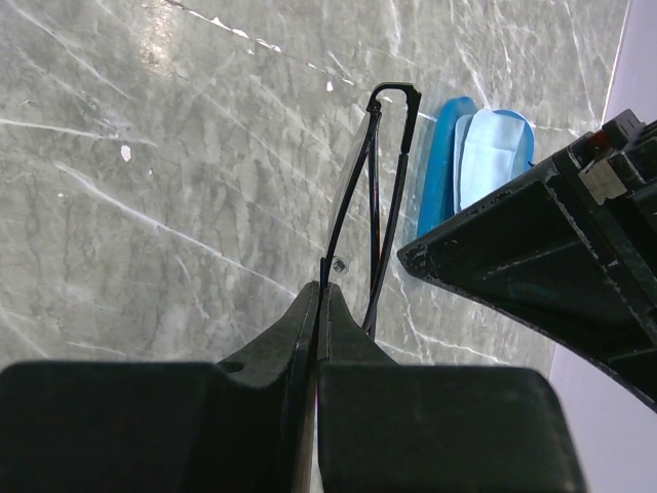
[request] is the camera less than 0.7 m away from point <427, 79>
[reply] Yes
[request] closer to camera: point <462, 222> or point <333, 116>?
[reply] Point <462, 222>
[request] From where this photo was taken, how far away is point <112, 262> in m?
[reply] 0.220 m
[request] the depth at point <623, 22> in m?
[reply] 0.539 m
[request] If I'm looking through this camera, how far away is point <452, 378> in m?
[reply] 0.033 m
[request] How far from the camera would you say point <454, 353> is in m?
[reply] 0.429 m
